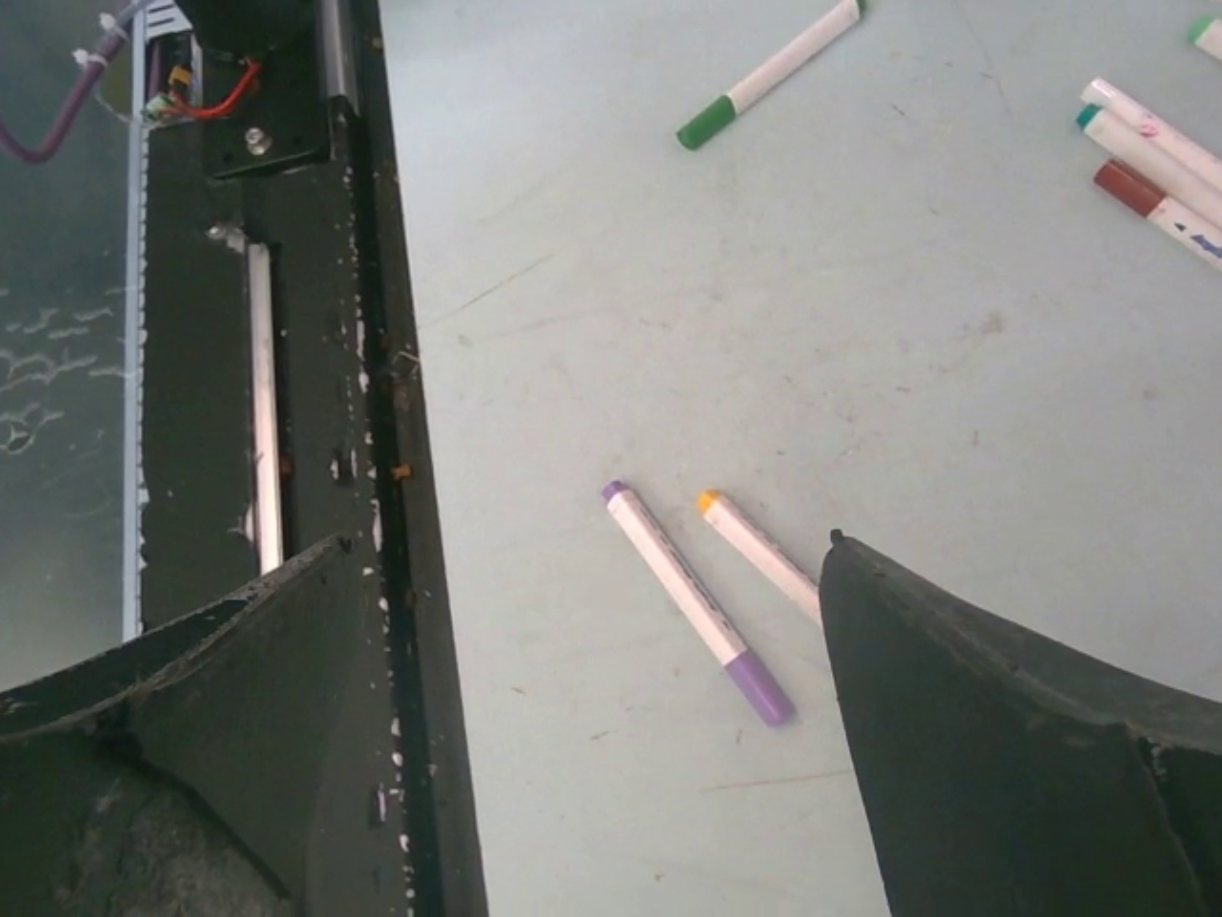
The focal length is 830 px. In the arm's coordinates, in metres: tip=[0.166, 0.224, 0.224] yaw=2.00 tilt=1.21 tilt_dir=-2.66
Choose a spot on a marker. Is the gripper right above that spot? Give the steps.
Marker: pixel (736, 658)
Going straight down, the gripper lands at: (657, 654)
Gap right in the picture ≈ 0.033 m
Gap up in the picture ≈ -0.003 m
Picture right, in the arm's axes = (cos(yaw), sin(yaw)) = (cos(2.00), sin(2.00)) = (-0.416, 0.909)
Picture up, in the arm's axes = (-sin(yaw), cos(yaw)) = (-0.909, -0.416)
Move = gap right · picture right + gap up · picture up = 0.033 · (-0.416, 0.909) + (-0.003) · (-0.909, -0.416) = (-0.011, 0.031) m
New position = tip + move = (0.166, 0.224) + (-0.011, 0.031) = (0.155, 0.255) m
Distance to move = √((-0.011)² + 0.031²) = 0.033 m
Lined up (within 0.02 m)? 0.033 ≥ 0.02, so no
